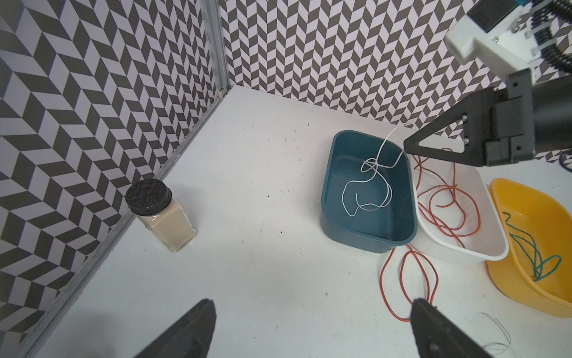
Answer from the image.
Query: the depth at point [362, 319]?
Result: about 30.0 cm
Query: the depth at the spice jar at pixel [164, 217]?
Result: about 27.2 cm
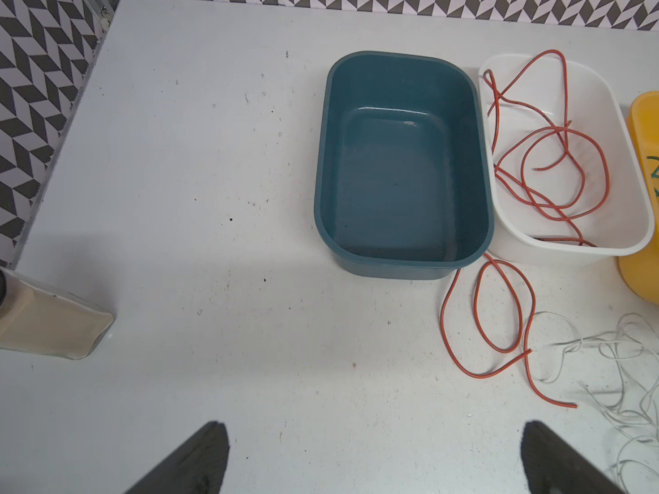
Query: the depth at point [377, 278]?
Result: about 32.2 cm
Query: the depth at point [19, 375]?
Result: about 29.3 cm
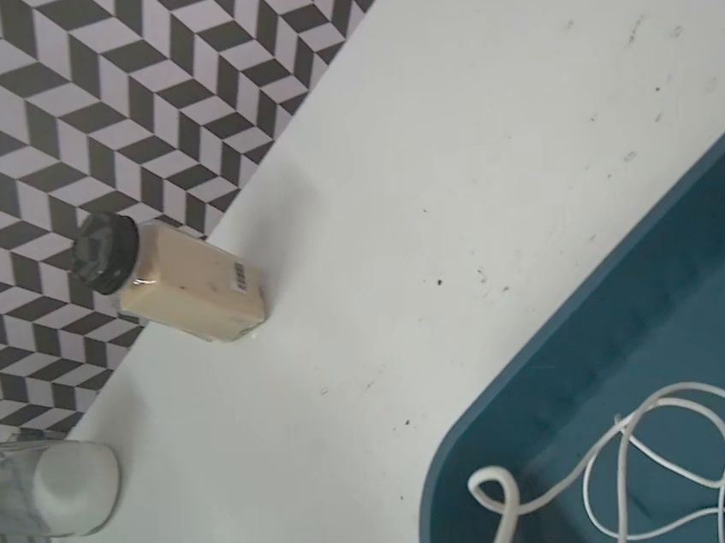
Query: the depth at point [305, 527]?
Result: about 33.2 cm
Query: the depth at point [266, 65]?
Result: about 49.2 cm
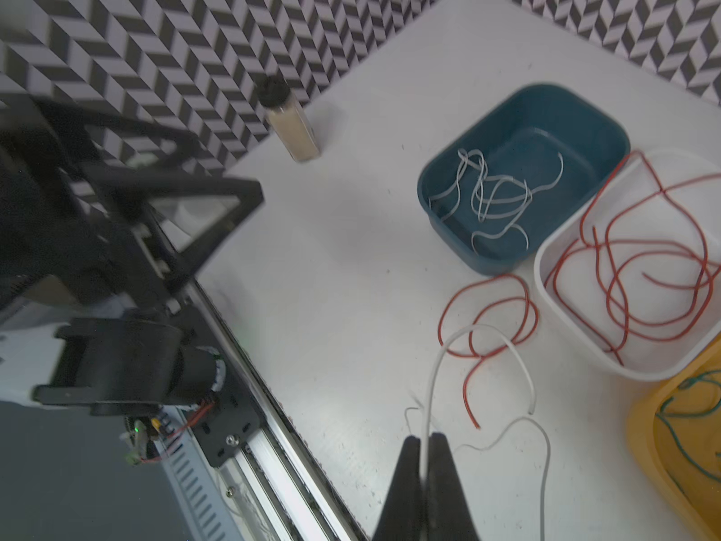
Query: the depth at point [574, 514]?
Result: about 24.9 cm
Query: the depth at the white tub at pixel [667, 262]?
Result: about 30.7 cm
